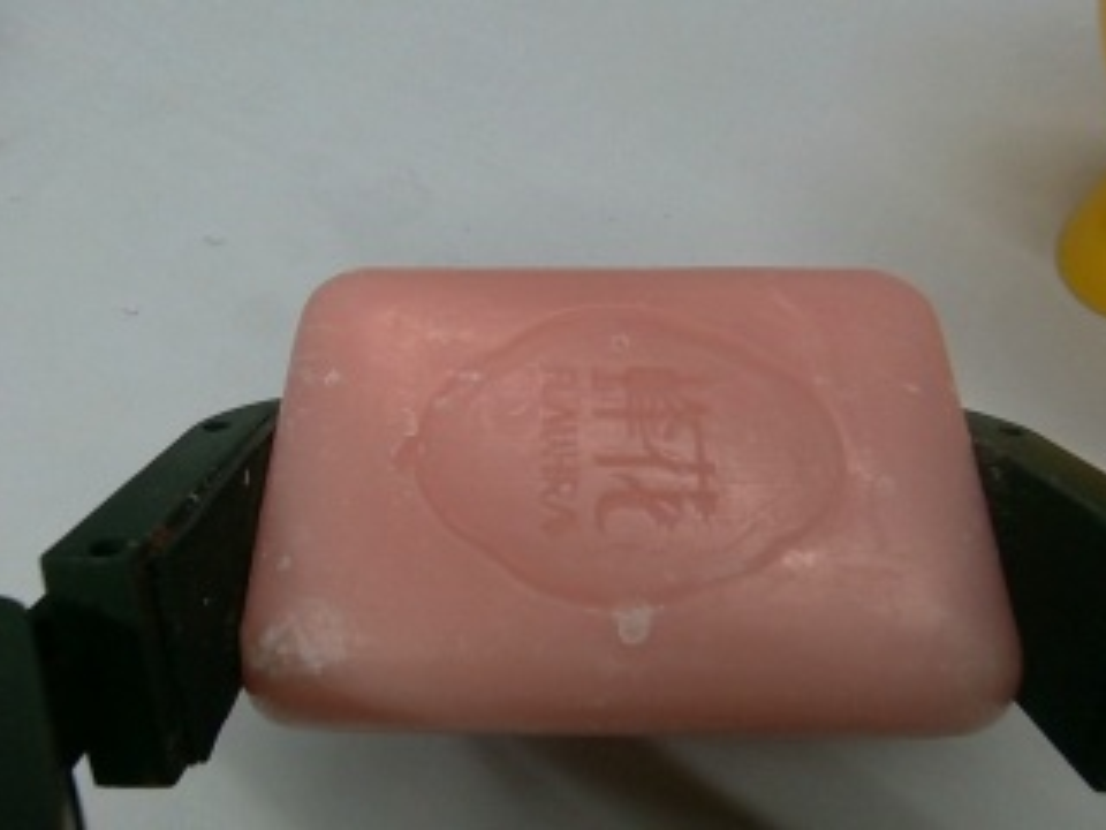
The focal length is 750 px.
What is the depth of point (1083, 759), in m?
0.068
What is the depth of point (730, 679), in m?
0.067
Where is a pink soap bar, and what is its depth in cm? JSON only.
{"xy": [627, 527], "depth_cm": 7.1}
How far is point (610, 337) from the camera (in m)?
0.080
